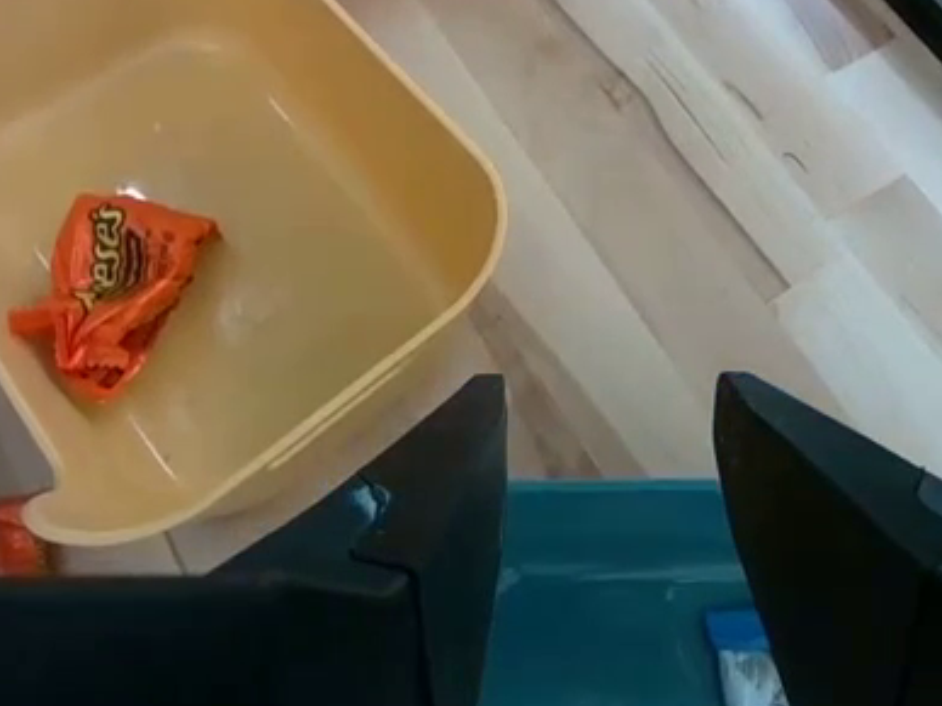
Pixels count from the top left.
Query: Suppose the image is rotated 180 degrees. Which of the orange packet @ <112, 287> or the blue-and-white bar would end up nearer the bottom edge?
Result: the orange packet
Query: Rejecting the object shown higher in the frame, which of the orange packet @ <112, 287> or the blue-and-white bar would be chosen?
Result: the blue-and-white bar
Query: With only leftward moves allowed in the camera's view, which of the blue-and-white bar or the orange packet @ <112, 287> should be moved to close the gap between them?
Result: the blue-and-white bar
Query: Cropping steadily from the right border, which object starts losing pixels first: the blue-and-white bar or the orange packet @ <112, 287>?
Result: the blue-and-white bar
